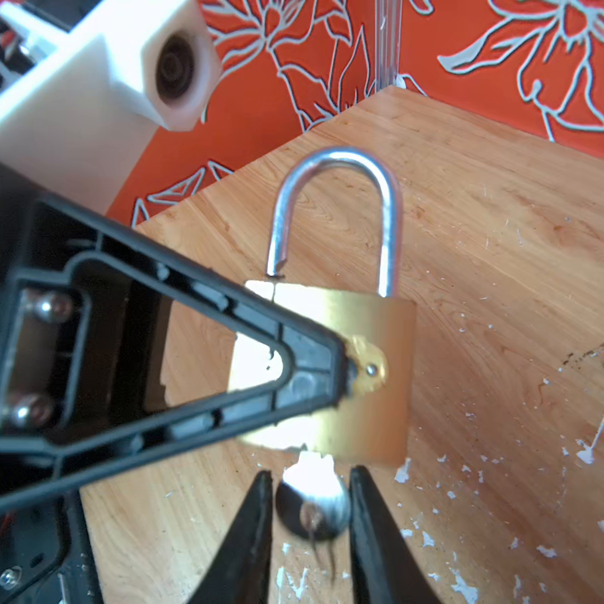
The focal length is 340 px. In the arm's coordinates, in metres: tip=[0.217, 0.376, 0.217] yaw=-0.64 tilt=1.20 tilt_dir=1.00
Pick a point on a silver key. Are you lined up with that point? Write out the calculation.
Silver key: at (314, 510)
Going straight down, the gripper lands at: (308, 484)
Offset right in the image ≈ 0.003 m
Offset up in the image ≈ -0.007 m
Image right, in the arm's axes = (cos(yaw), sin(yaw)) = (cos(-0.64), sin(-0.64)) = (0.802, -0.597)
Image up, in the arm's axes = (-sin(yaw), cos(yaw)) = (0.597, 0.802)
Move = offset right * image right + offset up * image up = 0.003 * (0.802, -0.597) + (-0.007) * (0.597, 0.802) = (-0.002, -0.007) m
Target = tip + move = (0.217, 0.376) + (-0.002, -0.007) = (0.215, 0.369) m
Distance to move = sqrt((-0.002)^2 + (-0.007)^2) = 0.007 m
Lined up (within 0.02 m)? 0.007 < 0.02, so yes
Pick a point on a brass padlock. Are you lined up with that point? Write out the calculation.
Brass padlock: at (368, 376)
Going straight down, the gripper lands at: (308, 484)
Offset right in the image ≈ 0.020 m
Offset up in the image ≈ 0.017 m
Image right, in the arm's axes = (cos(yaw), sin(yaw)) = (cos(-0.64), sin(-0.64)) = (0.802, -0.597)
Image up, in the arm's axes = (-sin(yaw), cos(yaw)) = (0.597, 0.802)
Move = offset right * image right + offset up * image up = 0.020 * (0.802, -0.597) + 0.017 * (0.597, 0.802) = (0.026, 0.002) m
Target = tip + move = (0.217, 0.376) + (0.026, 0.002) = (0.243, 0.378) m
Distance to move = sqrt(0.026^2 + 0.002^2) = 0.026 m
Lined up (within 0.02 m)? 0.026 >= 0.02, so no
